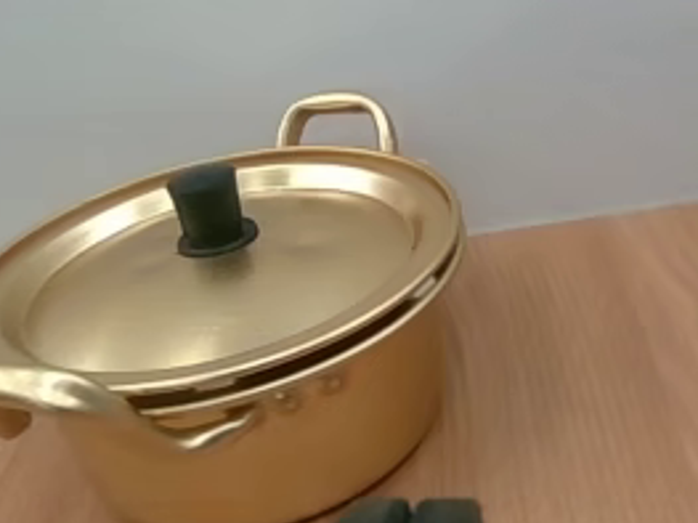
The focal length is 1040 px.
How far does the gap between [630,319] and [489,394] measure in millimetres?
69

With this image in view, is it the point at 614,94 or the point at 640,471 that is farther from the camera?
the point at 614,94

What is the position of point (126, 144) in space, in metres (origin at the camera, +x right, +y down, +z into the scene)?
(-0.099, -0.053, 0.494)

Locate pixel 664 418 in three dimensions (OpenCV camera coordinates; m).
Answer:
(0.110, 0.055, 0.348)

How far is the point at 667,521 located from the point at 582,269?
16.3cm

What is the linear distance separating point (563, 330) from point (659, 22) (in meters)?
0.148

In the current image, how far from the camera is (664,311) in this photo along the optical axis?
406 mm

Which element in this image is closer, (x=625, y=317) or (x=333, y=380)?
(x=333, y=380)

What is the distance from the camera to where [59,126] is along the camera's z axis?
492 mm

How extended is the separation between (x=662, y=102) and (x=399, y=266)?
19.6 centimetres

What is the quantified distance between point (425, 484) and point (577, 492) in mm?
52

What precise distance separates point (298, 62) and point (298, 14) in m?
0.021

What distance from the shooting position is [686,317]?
399mm

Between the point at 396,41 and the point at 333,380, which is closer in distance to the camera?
the point at 333,380

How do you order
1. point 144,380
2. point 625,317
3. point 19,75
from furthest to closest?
1. point 19,75
2. point 625,317
3. point 144,380

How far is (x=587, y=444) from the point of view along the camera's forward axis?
1.135 ft

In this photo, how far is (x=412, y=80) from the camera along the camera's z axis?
46.7 centimetres

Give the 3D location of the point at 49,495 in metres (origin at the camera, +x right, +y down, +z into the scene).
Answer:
(-0.106, 0.085, 0.393)

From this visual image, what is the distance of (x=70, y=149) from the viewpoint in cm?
49.7

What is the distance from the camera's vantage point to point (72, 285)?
1.193ft

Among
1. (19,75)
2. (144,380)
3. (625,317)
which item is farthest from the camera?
(19,75)

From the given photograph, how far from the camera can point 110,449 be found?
328 millimetres

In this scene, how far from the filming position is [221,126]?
0.486 meters
